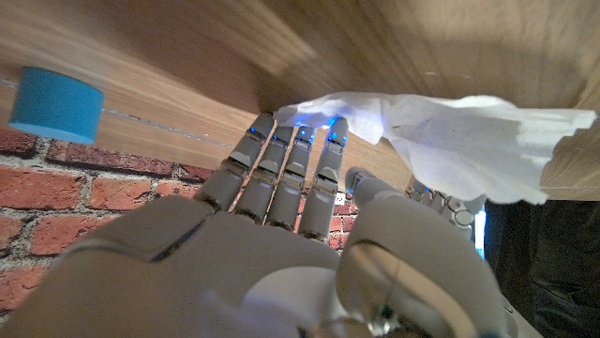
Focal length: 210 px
**Question:** closer one? pixel 67,190 / pixel 286,119
A. pixel 286,119
B. pixel 67,190
**Answer:** A

**Question:** How far apart are pixel 286,119 and pixel 246,153 in real space, point to point?
A. 26.5 centimeters
B. 13.5 centimeters
C. 6.9 centimeters
D. 3.5 centimeters
**Answer:** D

**Question:** what depth is pixel 278,265 at
A. 3.8 centimeters
B. 6.1 centimeters
**Answer:** B

**Question:** Camera-to-pixel 267,316 range?
A. 5.1 centimeters
B. 20.7 centimeters
C. 8.2 centimeters
D. 13.0 centimeters
**Answer:** A

**Question:** Please report the distance between the lens and pixel 64,229.
A. 9.5 centimeters
B. 17.8 centimeters
C. 5.0 centimeters
D. 33.5 centimeters
**Answer:** D

**Question:** How far is pixel 67,190 located from pixel 278,265?
A. 30.8 centimeters
B. 69.7 centimeters
C. 104.8 centimeters
D. 46.4 centimeters
**Answer:** D

**Question:** Calculate the distance from pixel 267,316 to pixel 318,224.
A. 2.0 centimeters
B. 3.4 centimeters
C. 5.6 centimeters
**Answer:** C

